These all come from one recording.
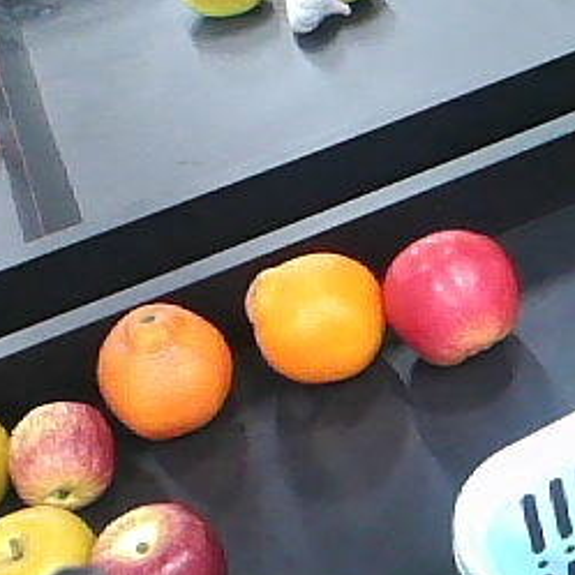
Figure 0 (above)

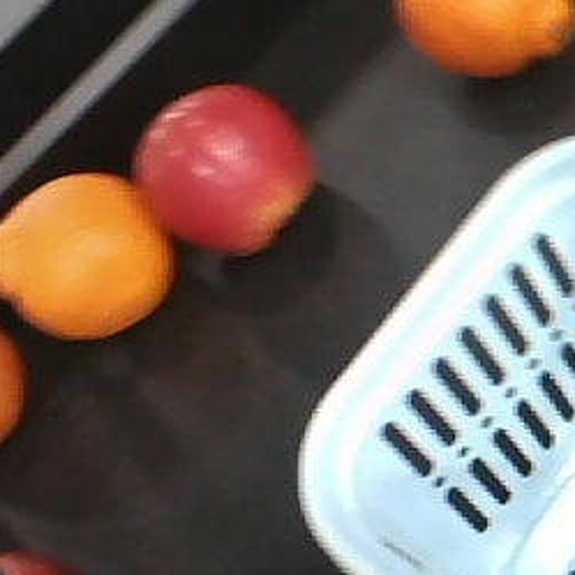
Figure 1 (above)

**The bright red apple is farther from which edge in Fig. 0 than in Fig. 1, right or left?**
Left

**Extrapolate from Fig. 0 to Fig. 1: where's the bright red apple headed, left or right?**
Left

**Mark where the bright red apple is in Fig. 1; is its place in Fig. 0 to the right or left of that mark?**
Right

